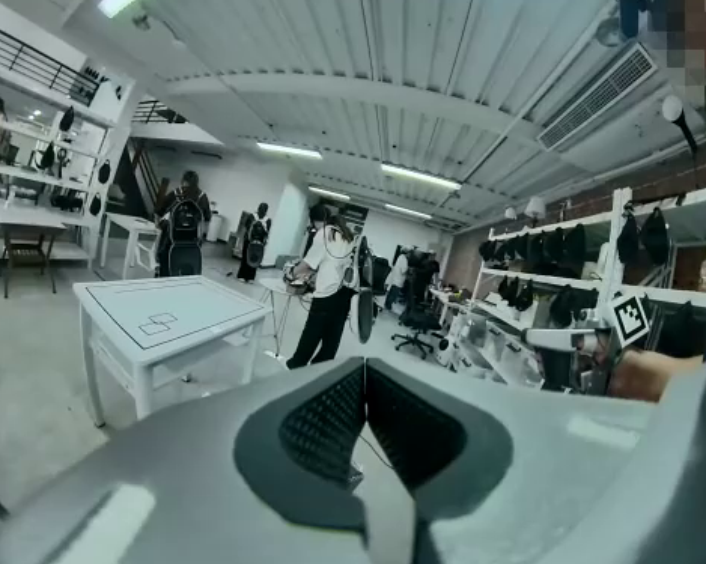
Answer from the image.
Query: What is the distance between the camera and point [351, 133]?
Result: 2.94 meters
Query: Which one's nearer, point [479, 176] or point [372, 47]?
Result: point [372, 47]
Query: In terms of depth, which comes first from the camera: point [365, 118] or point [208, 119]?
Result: point [365, 118]
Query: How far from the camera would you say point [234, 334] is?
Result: 1.23 meters
